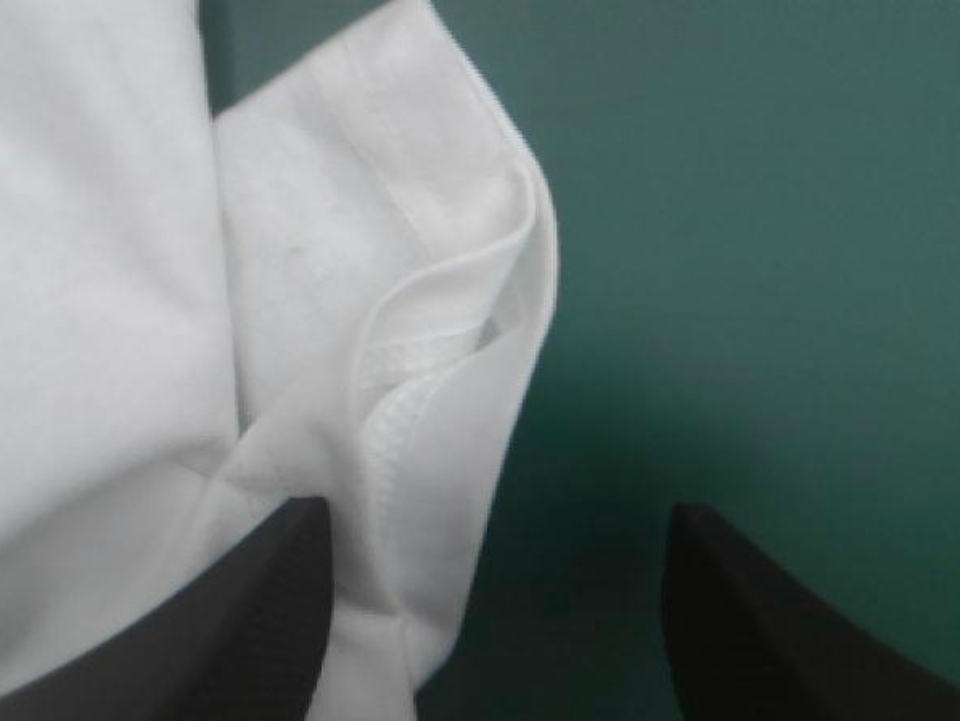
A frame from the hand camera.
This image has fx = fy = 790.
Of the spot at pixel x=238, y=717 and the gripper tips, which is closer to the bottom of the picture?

the spot at pixel x=238, y=717

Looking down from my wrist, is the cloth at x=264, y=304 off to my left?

yes

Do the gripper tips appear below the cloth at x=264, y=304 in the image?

yes

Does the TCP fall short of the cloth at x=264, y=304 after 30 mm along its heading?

no

